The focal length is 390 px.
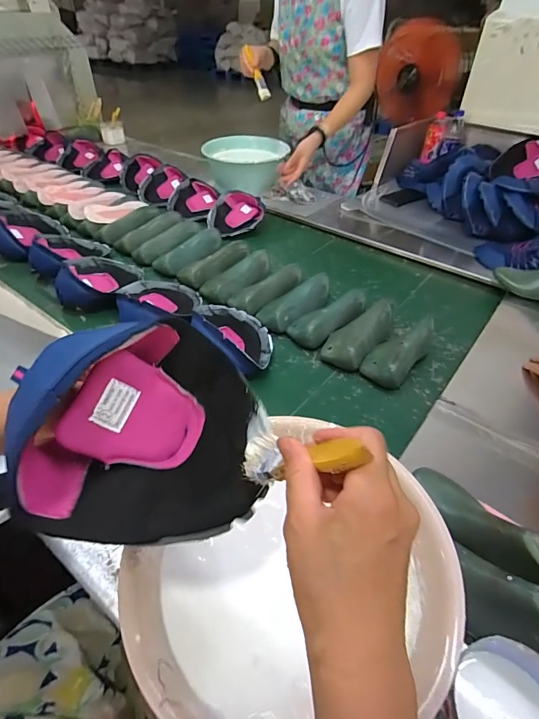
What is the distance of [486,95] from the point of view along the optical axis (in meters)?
1.399

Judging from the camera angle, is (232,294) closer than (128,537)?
No

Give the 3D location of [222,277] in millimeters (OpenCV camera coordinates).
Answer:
(-116, -202, 963)

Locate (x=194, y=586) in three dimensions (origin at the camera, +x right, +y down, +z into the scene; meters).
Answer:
(-0.076, 0.231, 0.399)

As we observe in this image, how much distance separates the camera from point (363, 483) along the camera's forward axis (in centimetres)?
21.6

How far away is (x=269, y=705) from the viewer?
327 mm

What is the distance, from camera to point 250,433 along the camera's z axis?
34.9 cm

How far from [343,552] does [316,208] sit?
1.311 m

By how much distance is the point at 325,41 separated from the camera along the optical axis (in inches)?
47.13

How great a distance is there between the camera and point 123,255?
112.1cm

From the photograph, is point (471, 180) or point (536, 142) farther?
point (536, 142)

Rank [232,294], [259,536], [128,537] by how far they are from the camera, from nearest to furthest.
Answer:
[128,537], [259,536], [232,294]

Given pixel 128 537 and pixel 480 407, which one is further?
pixel 480 407

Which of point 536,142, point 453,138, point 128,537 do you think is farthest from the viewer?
point 453,138

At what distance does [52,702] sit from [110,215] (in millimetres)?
1155

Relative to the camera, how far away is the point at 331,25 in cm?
116.3

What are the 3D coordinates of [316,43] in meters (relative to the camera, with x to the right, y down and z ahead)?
(0.144, -0.974, 1.211)

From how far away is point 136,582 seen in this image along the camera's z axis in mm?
354

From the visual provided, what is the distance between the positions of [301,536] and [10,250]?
119.0 cm

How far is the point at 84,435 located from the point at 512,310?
968mm

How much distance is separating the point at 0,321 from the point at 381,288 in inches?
34.67

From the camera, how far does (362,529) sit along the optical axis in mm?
206

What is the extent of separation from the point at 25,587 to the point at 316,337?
69.3 centimetres
